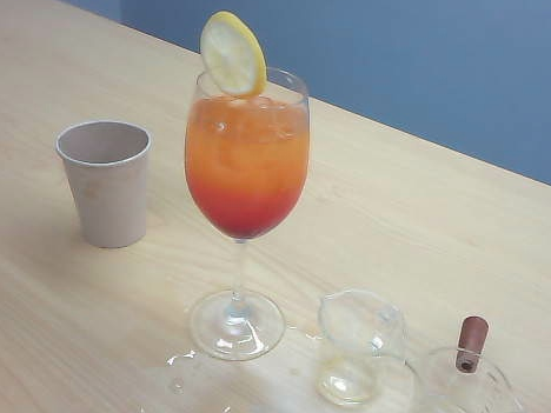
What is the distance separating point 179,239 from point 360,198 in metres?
0.21

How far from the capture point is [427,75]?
1.47 m

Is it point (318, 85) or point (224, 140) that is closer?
point (224, 140)

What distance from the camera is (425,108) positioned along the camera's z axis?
151.8 centimetres

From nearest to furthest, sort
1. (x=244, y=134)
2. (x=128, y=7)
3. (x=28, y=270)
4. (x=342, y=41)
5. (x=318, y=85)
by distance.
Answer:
(x=244, y=134), (x=28, y=270), (x=342, y=41), (x=318, y=85), (x=128, y=7)

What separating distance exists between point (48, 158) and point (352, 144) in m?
0.36

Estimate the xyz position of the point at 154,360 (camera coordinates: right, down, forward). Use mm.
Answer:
(-87, 112, 395)

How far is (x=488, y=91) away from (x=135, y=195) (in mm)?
1200

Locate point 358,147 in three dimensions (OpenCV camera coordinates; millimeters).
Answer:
(109, -77, 697)

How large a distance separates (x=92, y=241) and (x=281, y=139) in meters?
0.26

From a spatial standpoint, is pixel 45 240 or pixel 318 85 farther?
pixel 318 85

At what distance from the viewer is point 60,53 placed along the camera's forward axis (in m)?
0.86

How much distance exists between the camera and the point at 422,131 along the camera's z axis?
155.3cm

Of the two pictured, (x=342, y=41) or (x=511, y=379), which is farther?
(x=342, y=41)

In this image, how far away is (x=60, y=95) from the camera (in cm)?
73.7

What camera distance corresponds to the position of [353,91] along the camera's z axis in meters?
1.60

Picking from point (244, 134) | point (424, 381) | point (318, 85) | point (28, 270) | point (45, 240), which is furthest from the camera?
point (318, 85)

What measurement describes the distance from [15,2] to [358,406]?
3.232ft

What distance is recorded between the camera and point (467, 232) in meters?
0.56

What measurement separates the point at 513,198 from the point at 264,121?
433 mm

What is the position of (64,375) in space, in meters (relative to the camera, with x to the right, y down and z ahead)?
(-0.145, 0.117, 0.381)

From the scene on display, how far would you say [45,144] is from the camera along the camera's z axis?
63.3 centimetres

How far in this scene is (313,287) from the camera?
0.47 metres
